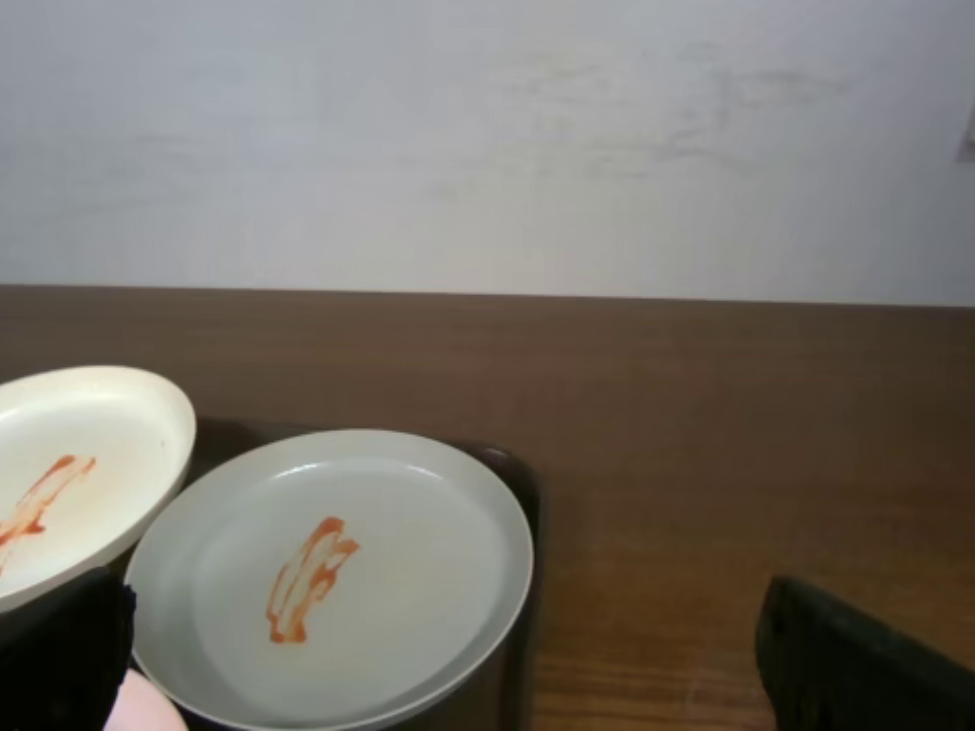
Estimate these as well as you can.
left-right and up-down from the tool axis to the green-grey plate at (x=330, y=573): 5.5 cm to the left / 15.5 cm down
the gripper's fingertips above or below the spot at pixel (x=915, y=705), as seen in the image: above
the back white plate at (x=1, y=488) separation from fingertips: 37.6 cm
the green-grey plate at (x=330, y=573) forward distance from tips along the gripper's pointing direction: 17.7 cm
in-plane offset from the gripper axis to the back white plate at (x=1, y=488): 25.3 cm to the left / 14.9 cm down
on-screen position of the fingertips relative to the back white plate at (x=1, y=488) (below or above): below
